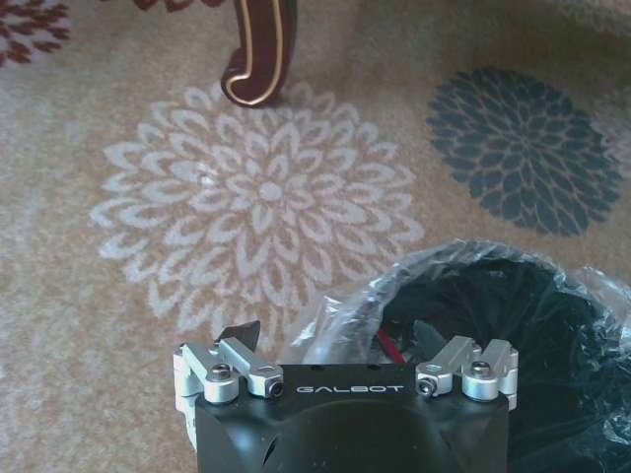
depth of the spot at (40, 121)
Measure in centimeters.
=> Approximately 51.5 cm.
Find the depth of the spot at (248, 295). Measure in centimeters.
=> Approximately 47.7 cm.
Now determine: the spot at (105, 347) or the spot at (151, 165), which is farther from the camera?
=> The spot at (151, 165).
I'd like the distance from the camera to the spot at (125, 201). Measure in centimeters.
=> Approximately 49.3 cm.
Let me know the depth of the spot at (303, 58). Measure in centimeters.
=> Approximately 66.2 cm.
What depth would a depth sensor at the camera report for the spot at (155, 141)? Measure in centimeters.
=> Approximately 53.8 cm.
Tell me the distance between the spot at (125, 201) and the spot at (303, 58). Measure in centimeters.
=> Approximately 38.3 cm.
